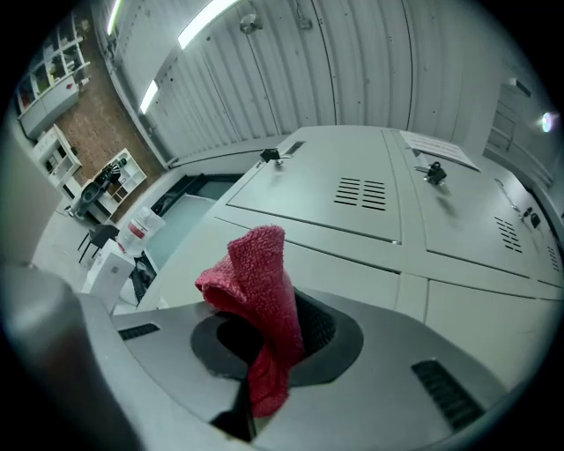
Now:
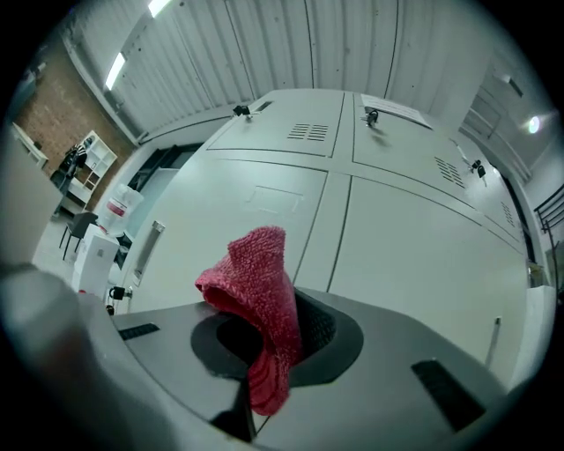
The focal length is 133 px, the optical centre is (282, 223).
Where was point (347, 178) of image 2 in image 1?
[425, 282]
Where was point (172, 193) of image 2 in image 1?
[181, 261]
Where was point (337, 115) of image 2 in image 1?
[388, 165]
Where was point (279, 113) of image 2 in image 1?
[316, 159]
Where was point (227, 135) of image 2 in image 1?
[253, 186]
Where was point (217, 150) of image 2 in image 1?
[239, 208]
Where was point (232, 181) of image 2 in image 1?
hidden
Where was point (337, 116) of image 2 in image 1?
[389, 166]
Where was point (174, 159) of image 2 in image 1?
[201, 187]
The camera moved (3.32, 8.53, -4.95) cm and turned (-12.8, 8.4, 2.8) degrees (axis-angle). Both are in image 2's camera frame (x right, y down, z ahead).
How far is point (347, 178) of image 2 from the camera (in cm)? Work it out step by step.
Same point in image 1: (425, 282)
Lens distortion: too large to triangulate
Depth ≈ 15.6 cm
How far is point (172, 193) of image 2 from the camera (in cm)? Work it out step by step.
Same point in image 1: (181, 261)
Lens distortion: too large to triangulate
Depth ≈ 20.4 cm
